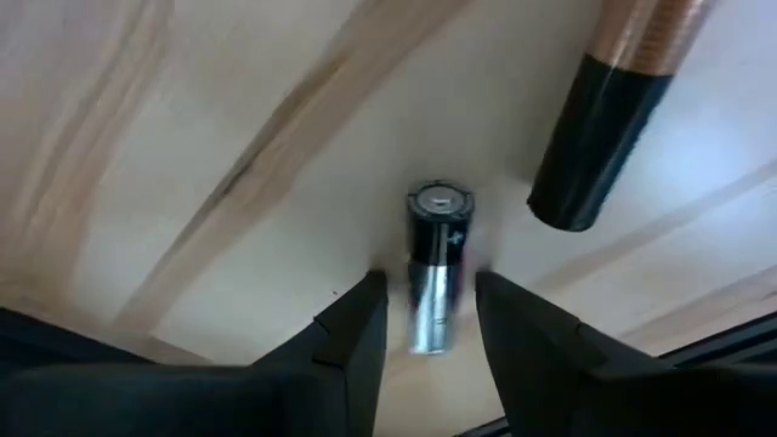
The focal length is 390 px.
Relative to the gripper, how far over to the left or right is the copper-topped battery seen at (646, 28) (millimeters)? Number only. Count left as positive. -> -28
